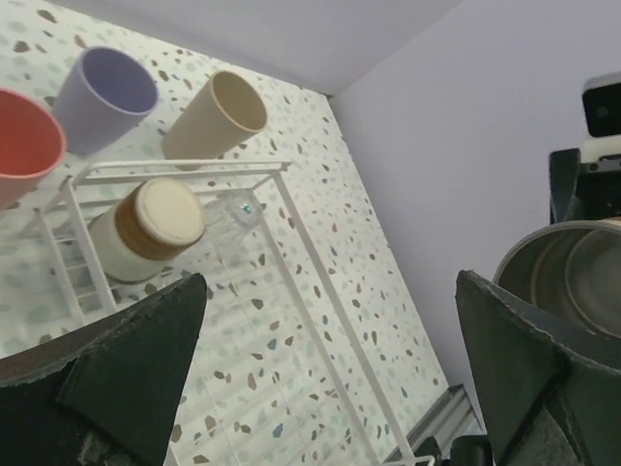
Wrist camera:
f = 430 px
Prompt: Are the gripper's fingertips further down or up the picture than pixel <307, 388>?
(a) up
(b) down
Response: a

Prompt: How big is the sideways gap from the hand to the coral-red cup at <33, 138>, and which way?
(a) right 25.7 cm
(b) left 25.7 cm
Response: b

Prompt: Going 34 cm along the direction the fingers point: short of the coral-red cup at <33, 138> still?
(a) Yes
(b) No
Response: b

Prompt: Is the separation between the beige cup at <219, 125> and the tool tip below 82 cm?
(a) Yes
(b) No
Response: a

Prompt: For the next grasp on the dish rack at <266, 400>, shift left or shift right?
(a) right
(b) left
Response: b

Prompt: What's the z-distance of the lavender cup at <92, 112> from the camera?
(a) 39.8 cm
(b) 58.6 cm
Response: a

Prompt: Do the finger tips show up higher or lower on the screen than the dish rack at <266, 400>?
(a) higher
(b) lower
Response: a

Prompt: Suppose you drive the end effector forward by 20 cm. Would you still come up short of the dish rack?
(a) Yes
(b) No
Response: b

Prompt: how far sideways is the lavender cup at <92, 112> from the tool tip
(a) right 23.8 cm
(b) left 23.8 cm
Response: b

